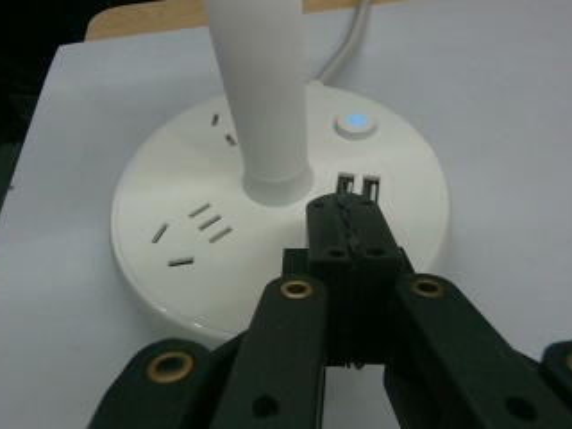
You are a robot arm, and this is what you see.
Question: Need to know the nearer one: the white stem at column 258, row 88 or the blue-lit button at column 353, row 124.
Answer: white stem

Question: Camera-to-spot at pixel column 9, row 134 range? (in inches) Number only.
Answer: 52.4

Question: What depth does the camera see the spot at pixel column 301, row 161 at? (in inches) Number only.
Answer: 4.9

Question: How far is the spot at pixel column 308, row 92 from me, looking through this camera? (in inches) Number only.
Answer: 6.6

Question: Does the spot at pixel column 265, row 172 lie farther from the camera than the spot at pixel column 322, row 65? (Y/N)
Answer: N

